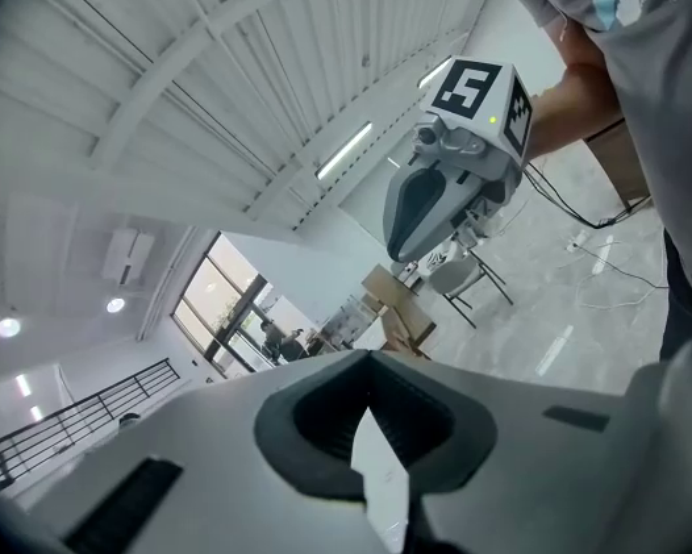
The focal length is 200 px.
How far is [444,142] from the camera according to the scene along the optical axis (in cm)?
14.9

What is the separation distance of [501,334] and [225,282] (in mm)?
6046

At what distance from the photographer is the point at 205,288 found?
528.7 cm

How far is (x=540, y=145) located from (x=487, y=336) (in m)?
1.924

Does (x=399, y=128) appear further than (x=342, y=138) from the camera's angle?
Yes

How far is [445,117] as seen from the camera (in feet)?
0.438

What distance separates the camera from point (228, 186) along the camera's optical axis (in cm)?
194.2

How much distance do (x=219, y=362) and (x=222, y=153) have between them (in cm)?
608.3

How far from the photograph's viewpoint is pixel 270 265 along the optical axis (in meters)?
4.703

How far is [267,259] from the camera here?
4.699m

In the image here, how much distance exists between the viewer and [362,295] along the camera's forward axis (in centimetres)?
456.1

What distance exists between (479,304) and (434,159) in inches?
91.54

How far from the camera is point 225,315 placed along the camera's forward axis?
5265mm

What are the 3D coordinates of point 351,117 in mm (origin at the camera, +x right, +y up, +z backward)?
(36, 2343, -2402)

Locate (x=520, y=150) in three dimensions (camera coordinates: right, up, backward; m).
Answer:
(0.153, 0.111, -0.116)

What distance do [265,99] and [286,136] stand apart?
58.6 cm

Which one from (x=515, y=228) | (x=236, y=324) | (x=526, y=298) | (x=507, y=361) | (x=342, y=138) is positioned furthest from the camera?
(x=236, y=324)

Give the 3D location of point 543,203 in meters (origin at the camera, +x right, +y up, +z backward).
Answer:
(2.587, 0.923, -1.754)

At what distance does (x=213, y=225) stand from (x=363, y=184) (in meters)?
3.561

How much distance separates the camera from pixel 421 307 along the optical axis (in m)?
3.391

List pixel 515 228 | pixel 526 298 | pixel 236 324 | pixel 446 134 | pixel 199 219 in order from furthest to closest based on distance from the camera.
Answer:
pixel 236 324 → pixel 515 228 → pixel 199 219 → pixel 526 298 → pixel 446 134

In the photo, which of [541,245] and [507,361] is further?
[541,245]

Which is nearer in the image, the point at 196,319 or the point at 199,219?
the point at 199,219
